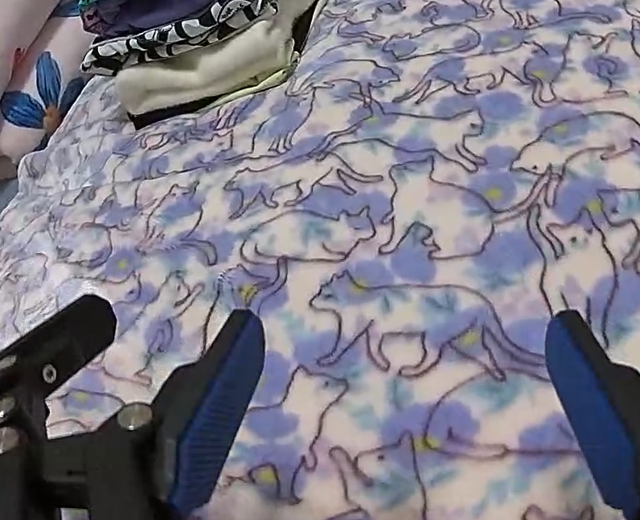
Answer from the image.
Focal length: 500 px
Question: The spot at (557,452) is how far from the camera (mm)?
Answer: ~221 mm.

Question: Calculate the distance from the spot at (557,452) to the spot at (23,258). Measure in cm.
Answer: ~61.4 cm.

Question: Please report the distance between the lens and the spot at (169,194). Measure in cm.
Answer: ~50.9 cm.

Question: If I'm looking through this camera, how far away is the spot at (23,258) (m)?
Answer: ~0.558 m.

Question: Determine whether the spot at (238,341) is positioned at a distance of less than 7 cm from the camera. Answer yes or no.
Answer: No.

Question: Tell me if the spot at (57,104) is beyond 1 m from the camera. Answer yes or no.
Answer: No.

